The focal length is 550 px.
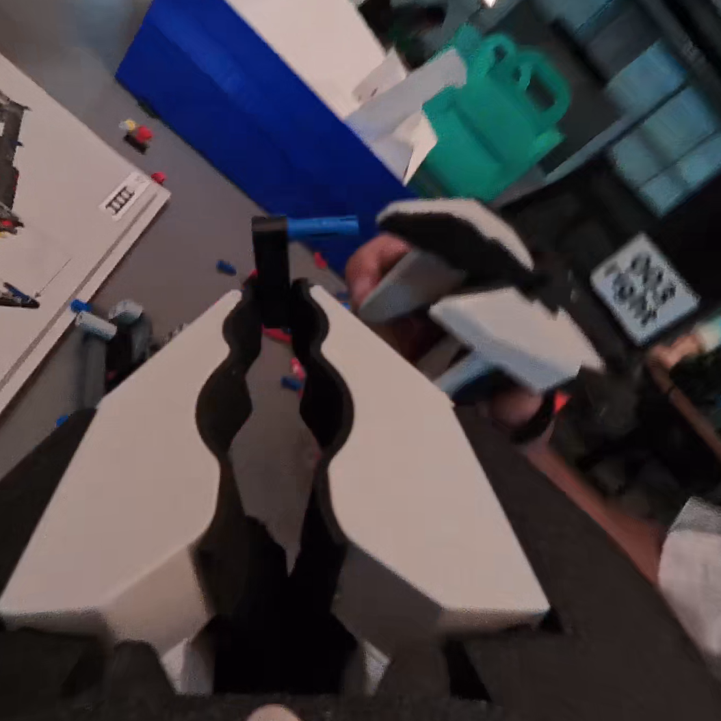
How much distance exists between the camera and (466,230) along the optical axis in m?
0.185

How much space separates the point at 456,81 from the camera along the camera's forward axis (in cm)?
39.7

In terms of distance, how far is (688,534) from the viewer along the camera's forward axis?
1.506 feet

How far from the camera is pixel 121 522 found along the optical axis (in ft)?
0.233

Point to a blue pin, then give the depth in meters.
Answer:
(318,226), 0.131 meters

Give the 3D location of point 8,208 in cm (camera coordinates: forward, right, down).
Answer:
(23.9, -16.8, -7.2)

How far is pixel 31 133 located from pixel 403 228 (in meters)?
0.246

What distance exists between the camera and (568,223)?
141.8 centimetres

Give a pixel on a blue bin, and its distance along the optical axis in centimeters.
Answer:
[237, 100], 41.4 centimeters

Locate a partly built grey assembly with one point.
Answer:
(115, 334)

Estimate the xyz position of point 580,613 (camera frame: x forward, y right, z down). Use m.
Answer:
(0.069, 0.025, 0.030)

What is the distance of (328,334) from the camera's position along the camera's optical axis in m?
0.114

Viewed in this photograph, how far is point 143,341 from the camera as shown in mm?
230

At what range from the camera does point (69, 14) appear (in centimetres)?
40.9

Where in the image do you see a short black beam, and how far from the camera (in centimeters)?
(269,270), 13.1 centimeters
